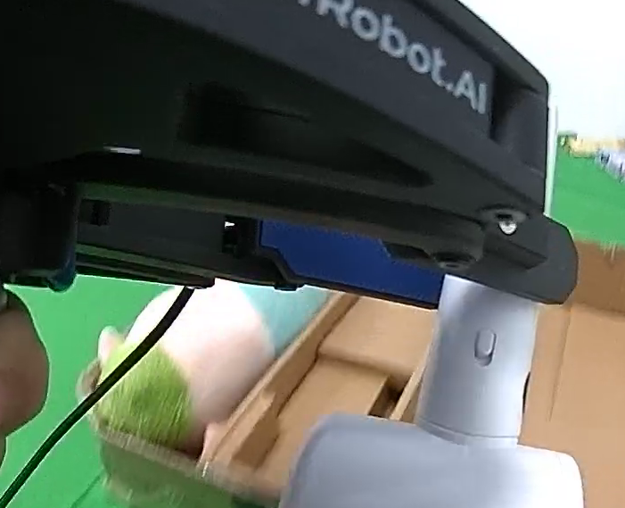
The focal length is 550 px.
Query: What's the range from the camera to the spot at <458, 289>? Measure in mm.
Result: Approx. 104 mm
Query: For my depth test, please say which of the spot at <167, 272> and the spot at <466, 421> is the farther object.
Result: The spot at <167, 272>
Query: What's the z-distance of the spot at <304, 484> from the camera? Measure in mm.
Result: Approx. 93 mm
Query: From the camera, how far is the spot at <568, 218>? Measure in mm.
Result: Approx. 649 mm
Query: The spot at <458, 289> and the spot at <316, 197>: distance? Measure in mm.
Result: Approx. 47 mm
Query: Depth of the spot at <316, 197> from the viewer? Measure in mm.
Result: Approx. 69 mm
Query: Tell me the distance from the viewpoint to the spot at <608, 447>. Measure in mm.
Result: Approx. 290 mm
